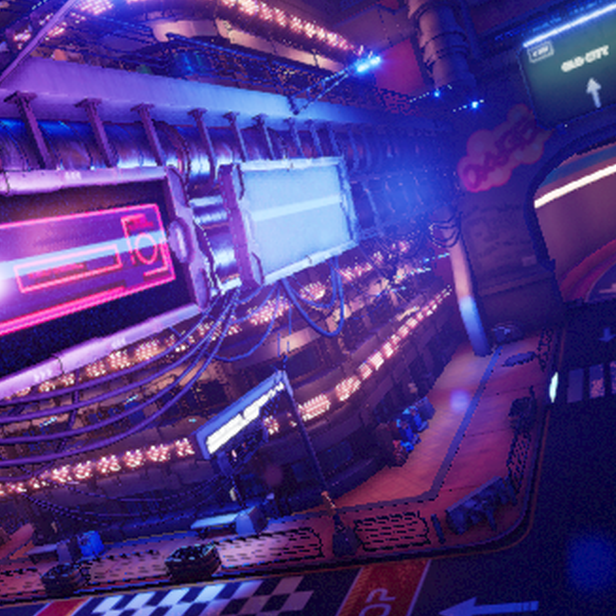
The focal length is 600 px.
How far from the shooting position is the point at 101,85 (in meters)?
12.4

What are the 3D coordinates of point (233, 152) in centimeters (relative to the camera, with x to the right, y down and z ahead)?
(-187, -416, 1651)

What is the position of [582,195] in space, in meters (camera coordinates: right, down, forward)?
(27.56, -11.23, 57.17)

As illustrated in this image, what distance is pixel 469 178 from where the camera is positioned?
4150 centimetres

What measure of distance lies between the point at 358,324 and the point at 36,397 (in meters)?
23.1

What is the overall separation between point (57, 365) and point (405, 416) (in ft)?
78.2

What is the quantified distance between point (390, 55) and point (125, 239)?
124ft

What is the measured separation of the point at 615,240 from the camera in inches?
2307

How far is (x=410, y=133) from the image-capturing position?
34336 mm

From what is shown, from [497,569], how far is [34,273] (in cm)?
1557

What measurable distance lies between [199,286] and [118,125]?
378cm

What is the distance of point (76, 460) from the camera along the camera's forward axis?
32097 mm

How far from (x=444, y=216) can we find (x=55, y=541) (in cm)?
3073

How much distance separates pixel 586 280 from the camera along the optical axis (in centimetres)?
5114

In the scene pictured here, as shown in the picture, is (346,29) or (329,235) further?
(346,29)

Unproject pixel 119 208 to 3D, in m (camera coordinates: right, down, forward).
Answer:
(-3.36, -1.83, 11.65)

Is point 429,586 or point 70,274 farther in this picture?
point 429,586

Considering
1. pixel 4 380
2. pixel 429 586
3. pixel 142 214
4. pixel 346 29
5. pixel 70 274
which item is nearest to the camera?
pixel 4 380

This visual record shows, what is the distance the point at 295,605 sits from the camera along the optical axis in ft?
68.3

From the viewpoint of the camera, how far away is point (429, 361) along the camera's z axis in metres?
40.8

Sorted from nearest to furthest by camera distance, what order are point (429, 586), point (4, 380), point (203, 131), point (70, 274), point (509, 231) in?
point (4, 380) < point (70, 274) < point (203, 131) < point (429, 586) < point (509, 231)

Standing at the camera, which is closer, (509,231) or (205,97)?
(205,97)

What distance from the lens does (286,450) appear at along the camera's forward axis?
89.3 ft
